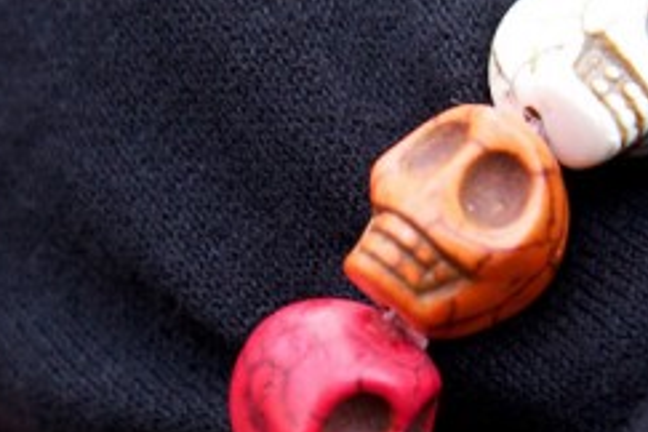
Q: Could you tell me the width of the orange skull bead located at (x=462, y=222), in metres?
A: ~0.014 m.
